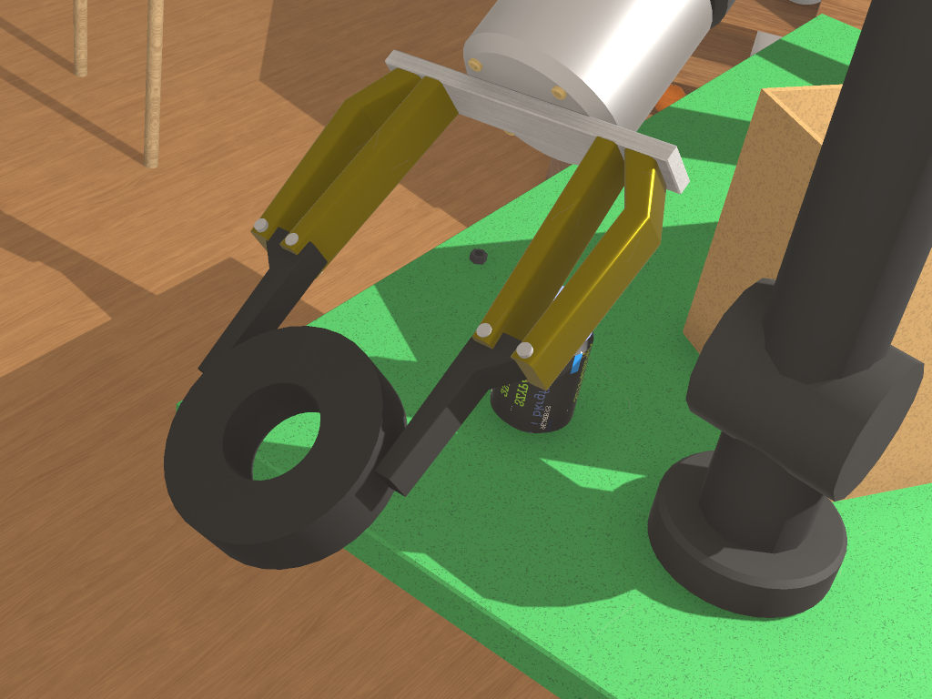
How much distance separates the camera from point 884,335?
79.6 cm

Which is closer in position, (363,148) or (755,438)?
(363,148)

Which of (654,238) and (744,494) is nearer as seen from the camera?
(654,238)

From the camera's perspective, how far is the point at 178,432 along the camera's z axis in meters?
0.426

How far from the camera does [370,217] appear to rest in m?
2.738

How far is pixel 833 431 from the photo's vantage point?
2.643 ft

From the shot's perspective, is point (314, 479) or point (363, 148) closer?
point (314, 479)

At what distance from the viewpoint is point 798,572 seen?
0.889 metres

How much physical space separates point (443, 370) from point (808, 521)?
0.964ft

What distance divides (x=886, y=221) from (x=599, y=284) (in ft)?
1.269

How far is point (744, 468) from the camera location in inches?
34.24

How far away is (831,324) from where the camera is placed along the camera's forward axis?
786mm

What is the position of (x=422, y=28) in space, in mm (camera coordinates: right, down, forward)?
(-105, -780, 3434)

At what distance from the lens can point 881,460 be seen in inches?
39.07

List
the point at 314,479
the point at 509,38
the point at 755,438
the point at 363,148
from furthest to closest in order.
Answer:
the point at 755,438 → the point at 363,148 → the point at 509,38 → the point at 314,479

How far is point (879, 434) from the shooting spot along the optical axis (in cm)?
84.3

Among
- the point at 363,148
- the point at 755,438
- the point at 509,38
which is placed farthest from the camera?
the point at 755,438

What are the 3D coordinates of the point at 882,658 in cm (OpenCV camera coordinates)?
(26.2, 19.5, 89.1)

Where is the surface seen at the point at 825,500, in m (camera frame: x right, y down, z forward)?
(0.241, 0.101, 0.948)

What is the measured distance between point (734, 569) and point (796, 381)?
137 millimetres

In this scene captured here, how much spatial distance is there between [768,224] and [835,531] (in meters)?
0.228

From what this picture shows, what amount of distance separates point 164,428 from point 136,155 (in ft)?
2.635

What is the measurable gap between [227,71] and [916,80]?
8.441 ft
